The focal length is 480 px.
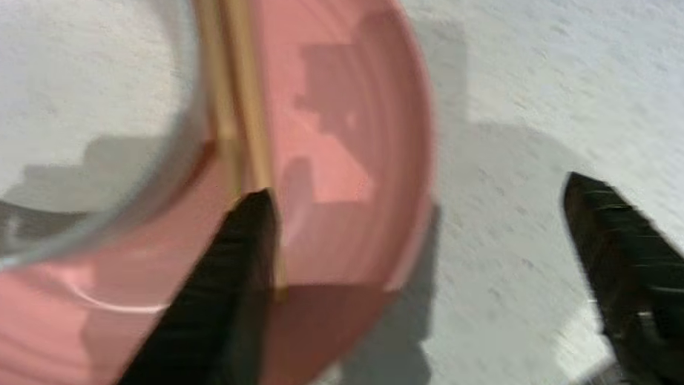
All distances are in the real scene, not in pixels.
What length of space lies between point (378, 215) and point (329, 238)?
0.067 feet

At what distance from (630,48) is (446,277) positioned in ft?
0.434

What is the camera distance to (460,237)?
185 mm

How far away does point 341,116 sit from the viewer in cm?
18.2

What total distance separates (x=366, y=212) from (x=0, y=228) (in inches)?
4.89

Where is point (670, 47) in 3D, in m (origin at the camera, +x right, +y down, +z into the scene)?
(0.147, -0.065, 0.208)

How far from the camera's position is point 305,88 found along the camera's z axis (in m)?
0.185

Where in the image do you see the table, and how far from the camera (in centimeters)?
(577, 83), 20.0 centimeters

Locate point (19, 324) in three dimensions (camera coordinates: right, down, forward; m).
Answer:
(-0.107, 0.044, 0.166)

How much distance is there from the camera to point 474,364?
176 mm

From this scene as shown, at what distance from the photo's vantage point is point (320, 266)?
6.91 inches

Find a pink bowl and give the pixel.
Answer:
(346, 136)

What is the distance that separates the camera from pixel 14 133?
18.0cm

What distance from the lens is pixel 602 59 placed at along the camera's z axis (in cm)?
20.3

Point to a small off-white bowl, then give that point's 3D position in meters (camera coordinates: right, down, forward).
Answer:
(42, 99), at (-0.106, -0.033, 0.183)

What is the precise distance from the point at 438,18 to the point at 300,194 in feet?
0.305

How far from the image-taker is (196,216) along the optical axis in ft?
0.584
